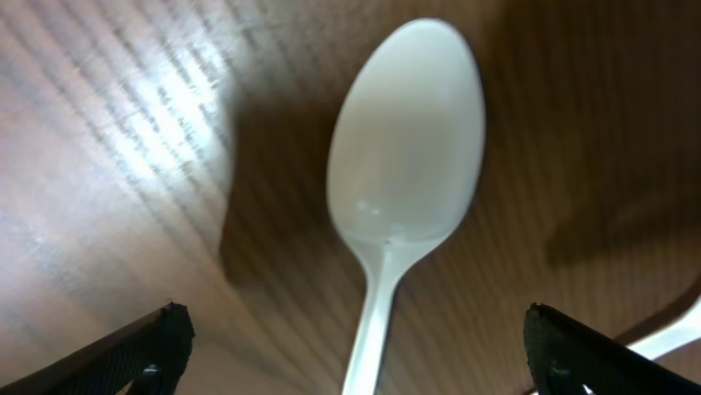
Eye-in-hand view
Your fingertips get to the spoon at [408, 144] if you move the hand 0.014 m to the right, 0.046 m up and 0.013 m forward.
